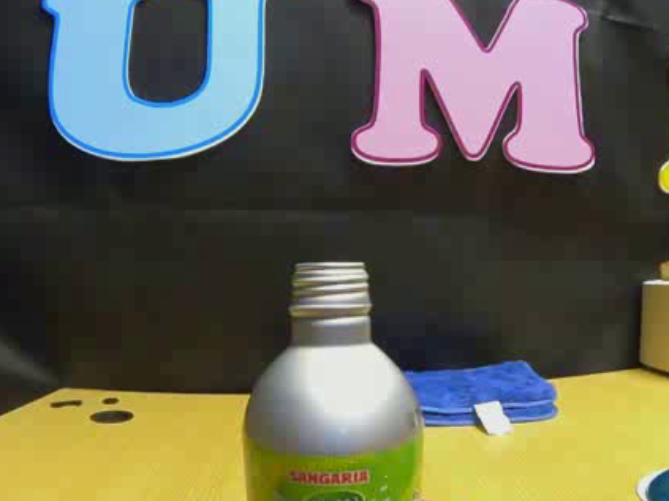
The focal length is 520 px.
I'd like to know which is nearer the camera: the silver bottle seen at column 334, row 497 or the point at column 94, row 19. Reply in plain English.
Comparing how far the silver bottle seen at column 334, row 497 and the point at column 94, row 19 are from the camera, the nearer is the silver bottle seen at column 334, row 497.
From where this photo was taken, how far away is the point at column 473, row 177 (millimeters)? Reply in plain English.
In camera coordinates, the point at column 473, row 177 has a depth of 652 mm.
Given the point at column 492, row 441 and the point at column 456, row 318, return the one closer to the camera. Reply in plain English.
Between the point at column 492, row 441 and the point at column 456, row 318, the one closer to the camera is the point at column 492, row 441.
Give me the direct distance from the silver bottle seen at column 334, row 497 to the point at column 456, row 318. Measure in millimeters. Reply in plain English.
The segment joining the silver bottle seen at column 334, row 497 and the point at column 456, row 318 has a length of 551 mm.
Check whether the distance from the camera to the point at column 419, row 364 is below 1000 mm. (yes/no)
yes
